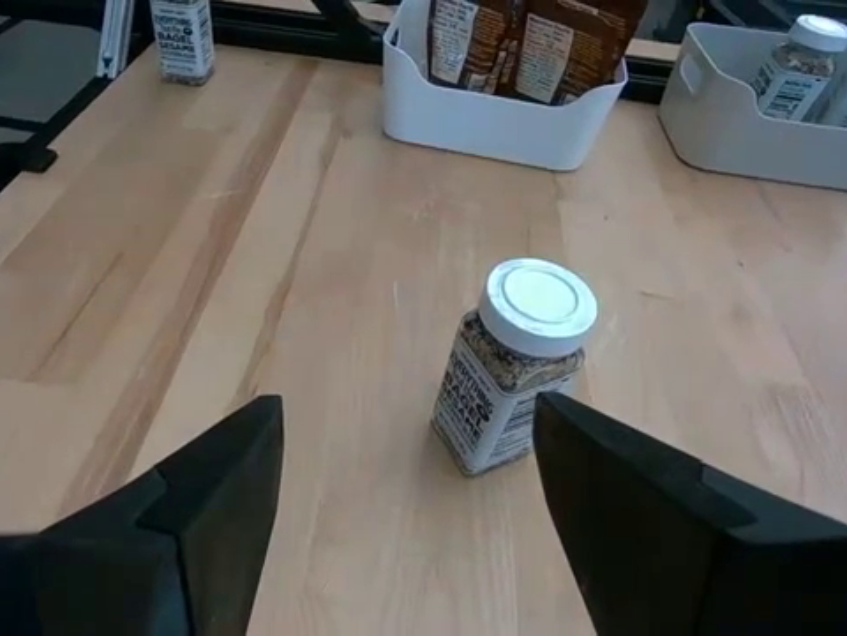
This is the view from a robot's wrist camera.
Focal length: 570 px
Q: Robot, how far forward along the gripper's pointing direction is the small brown crinkled packet at <528, 50> from your fingertips? Tell me briefly.
A: Around 40.5 cm to go.
Q: Right or left: which way to slide the gripper toward the small brown crinkled packet at <528, 50>? Tell me briefly.
A: Right, I think.
Q: Which way in the onboard image, up or down, gets the tool pointing at the small brown crinkled packet at <528, 50>? Tell me briefly.
A: Up in the wrist-cam view.
